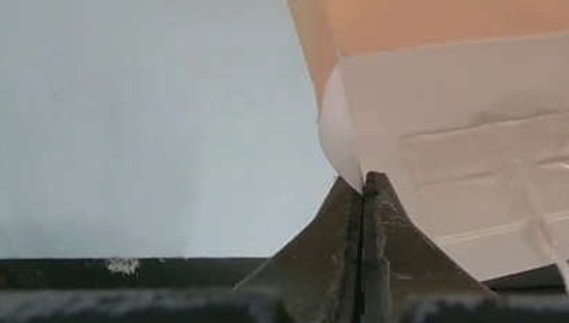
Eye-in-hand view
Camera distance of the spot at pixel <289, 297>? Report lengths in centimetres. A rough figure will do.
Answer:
That's 8 cm.
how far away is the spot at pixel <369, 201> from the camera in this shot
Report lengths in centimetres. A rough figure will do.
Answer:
12 cm.
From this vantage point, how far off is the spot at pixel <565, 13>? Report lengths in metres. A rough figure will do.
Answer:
The camera is 0.13 m from the spot at pixel <565, 13>.
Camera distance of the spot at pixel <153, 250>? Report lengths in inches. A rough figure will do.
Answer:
Close to 14 in.
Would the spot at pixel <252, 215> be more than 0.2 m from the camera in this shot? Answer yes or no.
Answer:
yes
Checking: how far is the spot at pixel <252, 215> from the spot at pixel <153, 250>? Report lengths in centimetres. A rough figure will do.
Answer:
Approximately 6 cm.
